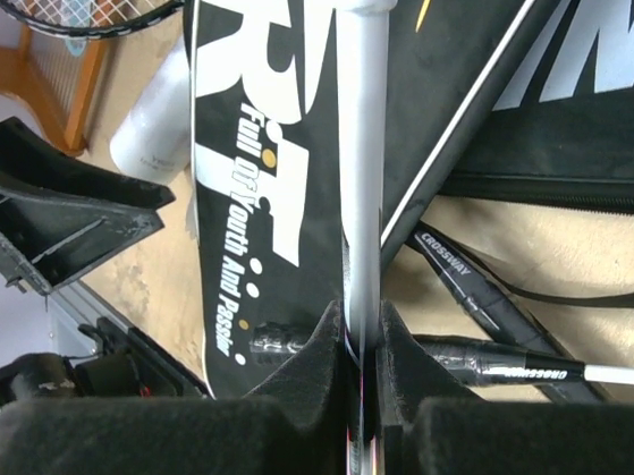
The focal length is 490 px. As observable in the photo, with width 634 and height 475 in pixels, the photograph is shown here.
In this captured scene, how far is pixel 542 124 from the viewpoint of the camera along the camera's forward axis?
0.24 metres

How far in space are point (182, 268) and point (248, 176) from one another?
246mm

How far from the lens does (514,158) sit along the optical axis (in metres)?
0.25

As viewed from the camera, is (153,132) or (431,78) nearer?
(431,78)

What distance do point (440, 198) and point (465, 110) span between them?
8.2cm

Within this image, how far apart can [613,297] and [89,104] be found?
57.0 cm

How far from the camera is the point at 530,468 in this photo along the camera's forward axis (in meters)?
0.03

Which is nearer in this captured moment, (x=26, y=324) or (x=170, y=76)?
(x=170, y=76)

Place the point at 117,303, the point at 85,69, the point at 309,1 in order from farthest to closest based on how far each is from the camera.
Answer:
the point at 117,303 > the point at 85,69 > the point at 309,1

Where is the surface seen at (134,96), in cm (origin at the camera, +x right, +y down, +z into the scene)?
(-19.2, -14.9, 54.9)

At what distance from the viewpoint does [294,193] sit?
0.30m

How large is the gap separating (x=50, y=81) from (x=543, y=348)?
0.66m

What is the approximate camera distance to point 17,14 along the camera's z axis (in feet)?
1.15

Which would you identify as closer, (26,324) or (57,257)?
(57,257)

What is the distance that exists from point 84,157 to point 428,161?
546mm

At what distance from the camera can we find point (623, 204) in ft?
0.72

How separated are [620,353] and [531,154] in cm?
11.4

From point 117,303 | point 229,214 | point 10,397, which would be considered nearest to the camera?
point 229,214

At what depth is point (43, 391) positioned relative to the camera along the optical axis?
0.54 m

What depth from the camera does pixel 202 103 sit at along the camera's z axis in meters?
0.33

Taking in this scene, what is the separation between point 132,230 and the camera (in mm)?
340

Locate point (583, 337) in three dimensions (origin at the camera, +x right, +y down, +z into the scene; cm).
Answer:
(14.5, 5.4, 25.2)

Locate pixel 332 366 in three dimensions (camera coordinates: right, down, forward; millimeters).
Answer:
(3, 24, 92)
